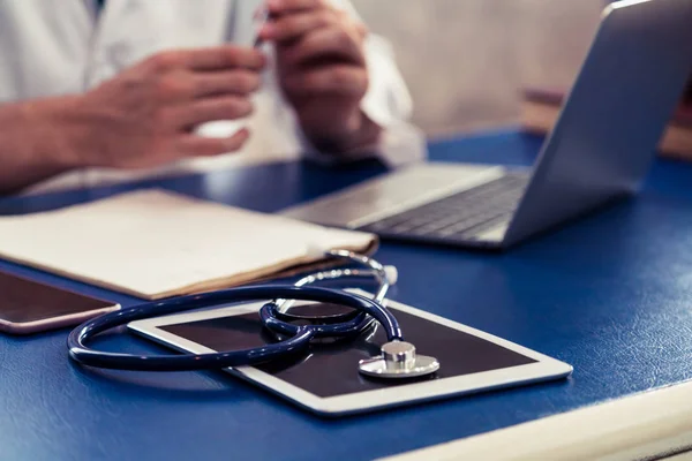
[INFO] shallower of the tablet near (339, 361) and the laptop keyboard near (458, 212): tablet
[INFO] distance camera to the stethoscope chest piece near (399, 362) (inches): 35.7
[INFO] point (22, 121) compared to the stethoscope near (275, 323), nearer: stethoscope near (275, 323)
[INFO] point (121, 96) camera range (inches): 64.1
